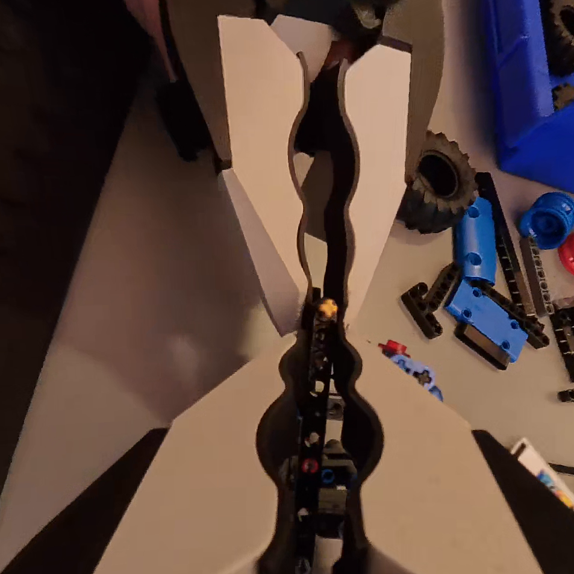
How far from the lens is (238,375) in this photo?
109 millimetres

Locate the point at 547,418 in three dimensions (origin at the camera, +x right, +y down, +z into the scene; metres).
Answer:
(0.164, 0.083, 0.283)

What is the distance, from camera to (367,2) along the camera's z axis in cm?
17.2

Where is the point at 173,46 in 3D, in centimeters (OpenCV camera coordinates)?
(-3.1, -6.5, 15.8)

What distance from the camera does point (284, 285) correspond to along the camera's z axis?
0.543ft

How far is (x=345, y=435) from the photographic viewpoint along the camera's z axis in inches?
4.06

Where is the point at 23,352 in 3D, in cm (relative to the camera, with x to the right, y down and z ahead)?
(-10.0, 2.8, 19.3)

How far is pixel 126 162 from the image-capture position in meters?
0.254

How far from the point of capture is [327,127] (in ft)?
0.596

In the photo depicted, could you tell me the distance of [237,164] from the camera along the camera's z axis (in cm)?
15.8

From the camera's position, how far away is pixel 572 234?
335 mm

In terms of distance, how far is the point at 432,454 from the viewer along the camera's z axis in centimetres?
8.2

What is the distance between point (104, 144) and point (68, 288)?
6.9 cm
